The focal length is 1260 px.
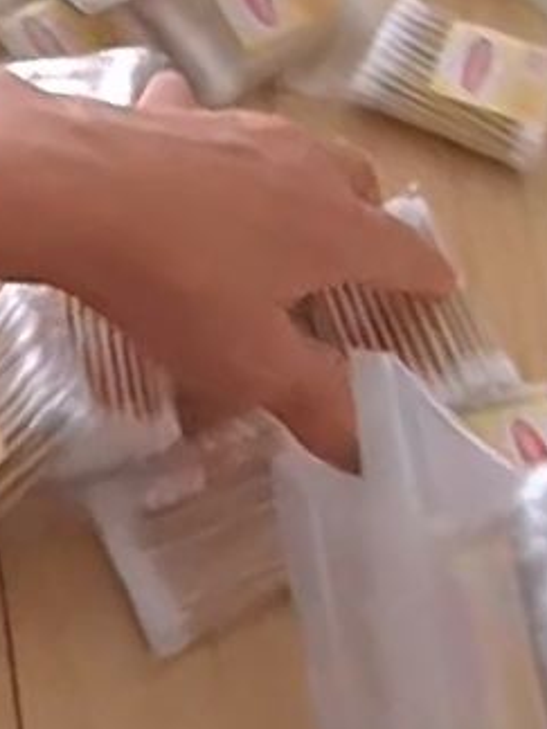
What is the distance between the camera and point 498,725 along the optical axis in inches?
10.72

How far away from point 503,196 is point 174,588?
0.190 m

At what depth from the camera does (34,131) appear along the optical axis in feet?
0.886

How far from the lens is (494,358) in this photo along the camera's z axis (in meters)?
0.422

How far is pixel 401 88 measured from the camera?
1.506ft

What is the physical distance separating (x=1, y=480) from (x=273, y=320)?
0.312 feet

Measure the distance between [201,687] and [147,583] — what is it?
34mm

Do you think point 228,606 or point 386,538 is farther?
point 228,606

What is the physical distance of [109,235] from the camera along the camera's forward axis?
0.919 feet

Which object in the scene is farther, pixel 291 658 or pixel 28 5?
pixel 28 5

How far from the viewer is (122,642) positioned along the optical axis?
15.14 inches

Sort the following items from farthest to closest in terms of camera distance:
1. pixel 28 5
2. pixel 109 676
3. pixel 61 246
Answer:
pixel 28 5
pixel 109 676
pixel 61 246

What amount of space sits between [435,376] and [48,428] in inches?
5.32

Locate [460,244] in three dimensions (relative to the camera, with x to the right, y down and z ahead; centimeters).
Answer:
(6.6, -4.3, 45.6)

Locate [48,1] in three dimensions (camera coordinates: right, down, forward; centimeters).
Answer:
(-8.5, -13.8, 46.5)

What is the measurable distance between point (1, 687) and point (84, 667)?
0.025m

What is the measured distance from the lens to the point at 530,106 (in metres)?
0.459

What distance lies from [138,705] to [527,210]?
0.222 m

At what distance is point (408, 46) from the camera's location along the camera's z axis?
1.545 ft

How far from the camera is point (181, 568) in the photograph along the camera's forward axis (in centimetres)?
39.0

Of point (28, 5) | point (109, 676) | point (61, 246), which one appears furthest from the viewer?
point (28, 5)

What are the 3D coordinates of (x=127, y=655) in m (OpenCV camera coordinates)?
(-0.044, 0.086, 0.383)
